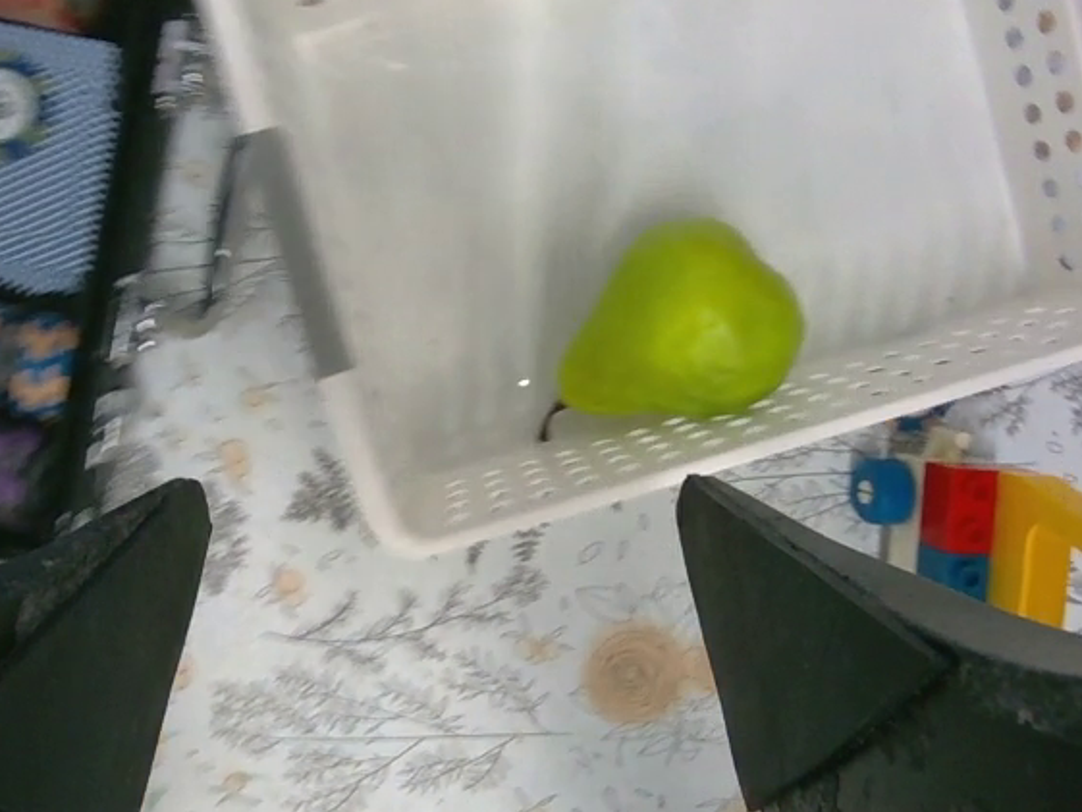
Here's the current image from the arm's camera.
Query: Could you tell me whether the pear would fit into a gap 200 millimetres wide? Return a boolean.
Result: True
Query: From where this photo was taken, how far away is the white basket, in millimetres? Digits only.
Result: 275
Query: how far away is the pear @ (685, 323) from the white basket @ (855, 404)
(in millimetres) Digits only.
Result: 62
